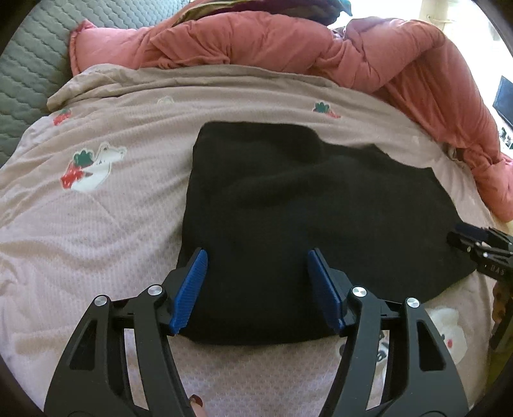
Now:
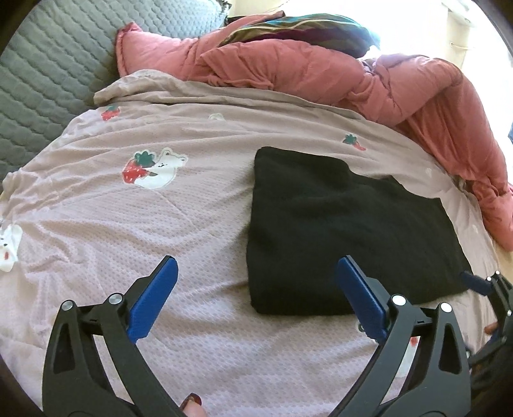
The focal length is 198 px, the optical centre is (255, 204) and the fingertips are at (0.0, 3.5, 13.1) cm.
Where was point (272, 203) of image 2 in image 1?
[213, 190]
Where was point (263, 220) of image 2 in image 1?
[198, 214]
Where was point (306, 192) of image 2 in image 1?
[261, 171]
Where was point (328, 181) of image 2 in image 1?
[291, 154]
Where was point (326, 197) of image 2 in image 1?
[289, 174]
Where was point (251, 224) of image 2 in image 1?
[185, 221]
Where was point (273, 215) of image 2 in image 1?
[213, 206]
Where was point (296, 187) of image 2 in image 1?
[248, 166]
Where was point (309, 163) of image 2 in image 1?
[266, 134]
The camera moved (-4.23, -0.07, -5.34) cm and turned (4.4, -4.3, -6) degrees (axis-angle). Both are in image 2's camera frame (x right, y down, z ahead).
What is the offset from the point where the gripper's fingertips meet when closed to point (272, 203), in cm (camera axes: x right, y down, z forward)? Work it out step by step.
Same point in image 1: (213, 190)
Lens distortion: small
With the camera's turn undone = (213, 190) rotated by (-4.4, 4.3, 6) degrees = (229, 202)
Disparity in x = 229 − 272 = -43 px
Pixels from centre = 229 − 255 = -26 px
Depth = (focal length × move right − pixels from centre × move ahead) ÷ disparity = (198 × (-4.23) − (-26) × (-5.34)) ÷ (-43) = (-837.54 − 138.84) ÷ (-43) = -976.38 ÷ (-43) = 22.7 cm
Right of the camera ≈ 1.8 cm
Down from the camera ≈ -0.2 cm
From the fingertips = (right, down, depth) − fingertips = (1.8, -0.2, 22.7) − (0.0, 3.5, 13.1) = (1.8, -3.7, 9.6) cm
Between the fingers? no
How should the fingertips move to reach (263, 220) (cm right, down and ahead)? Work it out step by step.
Same point in image 1: (198, 214)
Lens distortion: small
With the camera's turn undone = (198, 214) rotated by (-4.4, 4.3, 6) degrees = (212, 224)
Disparity in x = 212 − 263 = -51 px
Pixels from centre = 212 − 255 = -43 px
Depth = (focal length × move right − pixels from centre × move ahead) ÷ disparity = (198 × (-4.23) − (-43) × (-5.34)) ÷ (-51) = (-837.54 − 229.62) ÷ (-51) = -1067.16 ÷ (-51) = 20.9 cm
Right of the camera = (x − centre x) × depth ÷ focal length = (263 − 255) × 20.9 ÷ 198 = 0.8 cm
Down from the camera = (y − centre y) × depth ÷ focal length = (220 − 204) × 20.9 ÷ 198 = 1.7 cm
From the fingertips = (right, down, depth) − fingertips = (0.8, 1.7, 20.9) − (0.0, 3.5, 13.1) = (0.8, -1.8, 7.8) cm
Between the fingers? no
